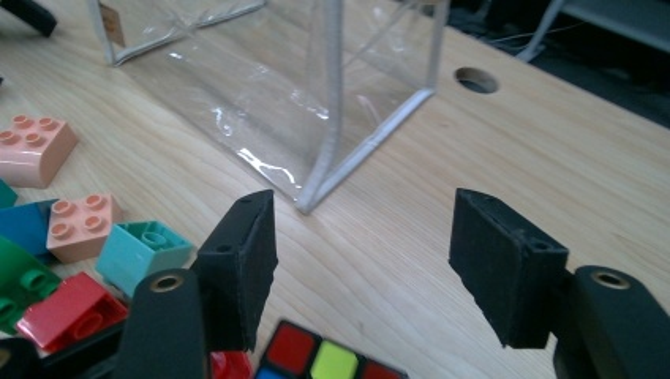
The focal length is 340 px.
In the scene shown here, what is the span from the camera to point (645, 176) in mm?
310

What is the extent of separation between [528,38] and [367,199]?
1.997 meters

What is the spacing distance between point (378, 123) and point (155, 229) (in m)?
0.198

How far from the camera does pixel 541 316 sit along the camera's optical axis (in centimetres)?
7.2

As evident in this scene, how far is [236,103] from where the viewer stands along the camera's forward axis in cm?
30.4

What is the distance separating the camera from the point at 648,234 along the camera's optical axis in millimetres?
267

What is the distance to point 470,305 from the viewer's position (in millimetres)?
213

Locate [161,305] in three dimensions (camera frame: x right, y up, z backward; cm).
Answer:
(-3.0, -2.0, -6.0)

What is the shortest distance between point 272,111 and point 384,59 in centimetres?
15.3

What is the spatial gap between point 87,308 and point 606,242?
33.2 cm

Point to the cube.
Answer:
[332,365]

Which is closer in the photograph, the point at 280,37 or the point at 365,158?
the point at 365,158

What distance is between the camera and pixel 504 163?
29.7 centimetres

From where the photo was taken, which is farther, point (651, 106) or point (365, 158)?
point (651, 106)

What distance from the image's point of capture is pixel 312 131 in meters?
0.292

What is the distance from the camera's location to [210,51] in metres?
0.349

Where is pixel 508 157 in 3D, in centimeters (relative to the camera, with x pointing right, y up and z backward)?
(15.4, 2.9, -30.4)

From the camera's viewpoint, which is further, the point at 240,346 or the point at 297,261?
the point at 297,261
